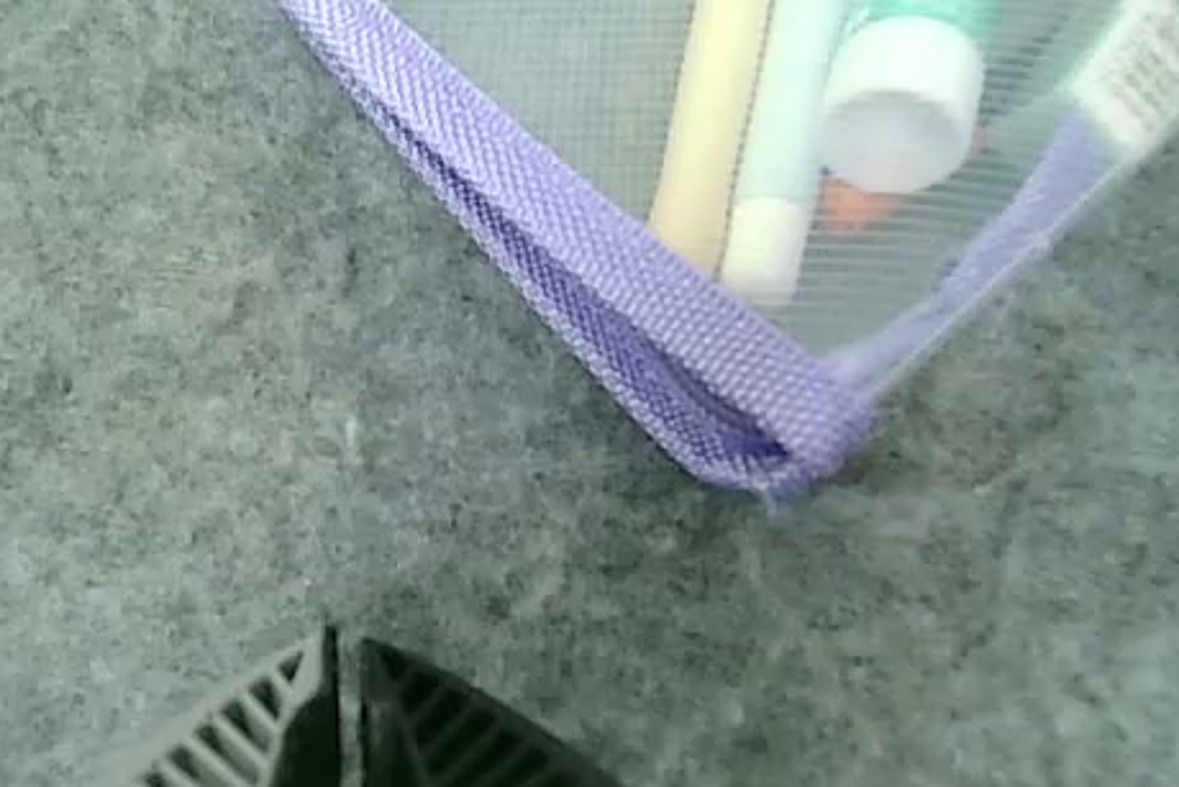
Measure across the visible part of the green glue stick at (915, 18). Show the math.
Real span ≈ 1.8 cm
Endpoints: (851, 6), (990, 33)
Apparent span = √((990 - 851)² + (33 - 6)²) = 142 px
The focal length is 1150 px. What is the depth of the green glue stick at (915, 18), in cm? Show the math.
Depth = focal length · real span / apparent span = 1150 · 1.8 / 142 = 14.6 cm
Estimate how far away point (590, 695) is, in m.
0.156
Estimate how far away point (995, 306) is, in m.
0.177
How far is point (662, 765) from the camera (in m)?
0.154
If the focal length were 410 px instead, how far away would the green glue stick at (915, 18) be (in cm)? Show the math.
Depth = focal length · real span / apparent span = 410 · 1.8 / 142 = 5.2 cm
